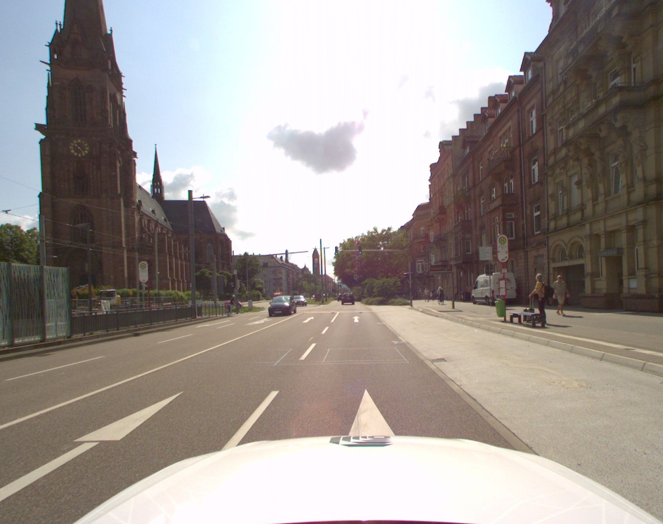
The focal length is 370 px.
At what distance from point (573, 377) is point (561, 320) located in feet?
33.3

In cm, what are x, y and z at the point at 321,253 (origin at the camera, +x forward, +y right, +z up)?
(5767, -135, 106)

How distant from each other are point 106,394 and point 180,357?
3597 millimetres

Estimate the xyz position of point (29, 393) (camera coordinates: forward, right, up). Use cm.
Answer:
(651, -511, -224)

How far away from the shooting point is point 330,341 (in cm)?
1220

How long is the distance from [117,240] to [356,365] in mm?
76266

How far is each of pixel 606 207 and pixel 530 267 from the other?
368 inches

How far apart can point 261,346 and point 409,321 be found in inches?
388

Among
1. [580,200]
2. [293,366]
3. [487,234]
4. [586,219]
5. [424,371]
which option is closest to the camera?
[424,371]

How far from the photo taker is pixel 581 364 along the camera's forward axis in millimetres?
6391

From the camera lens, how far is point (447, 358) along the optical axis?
8270mm

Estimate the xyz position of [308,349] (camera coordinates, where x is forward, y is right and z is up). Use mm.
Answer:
(10399, -615, -2473)

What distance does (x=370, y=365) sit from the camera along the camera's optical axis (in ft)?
25.5

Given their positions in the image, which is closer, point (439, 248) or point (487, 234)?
point (487, 234)

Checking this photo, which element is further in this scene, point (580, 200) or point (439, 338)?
point (580, 200)

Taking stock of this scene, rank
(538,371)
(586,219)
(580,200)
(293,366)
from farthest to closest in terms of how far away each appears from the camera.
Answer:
(580,200) → (586,219) → (293,366) → (538,371)

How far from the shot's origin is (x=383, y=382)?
20.3 ft

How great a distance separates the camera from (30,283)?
1337 cm

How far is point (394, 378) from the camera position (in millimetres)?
6445

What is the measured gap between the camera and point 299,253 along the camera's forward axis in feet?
118

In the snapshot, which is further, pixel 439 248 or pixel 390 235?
pixel 390 235

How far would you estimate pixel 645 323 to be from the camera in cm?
1132

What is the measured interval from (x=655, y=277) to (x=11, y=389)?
70.9ft
